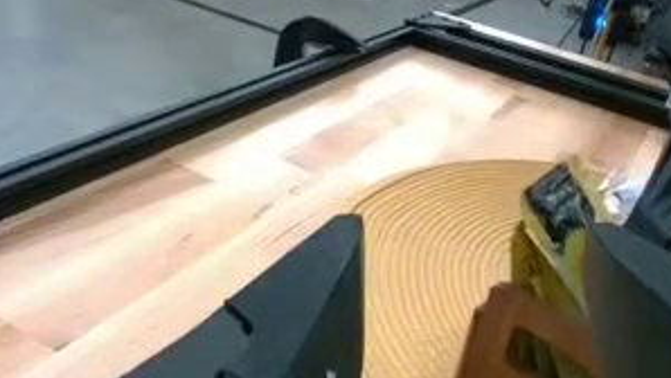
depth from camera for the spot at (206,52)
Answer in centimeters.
252.0
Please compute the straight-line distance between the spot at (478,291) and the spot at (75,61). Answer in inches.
86.4
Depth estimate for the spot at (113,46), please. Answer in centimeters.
246.8
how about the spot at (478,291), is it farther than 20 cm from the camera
Yep.
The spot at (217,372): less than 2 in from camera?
Nope.
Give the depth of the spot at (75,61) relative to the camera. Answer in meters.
2.328
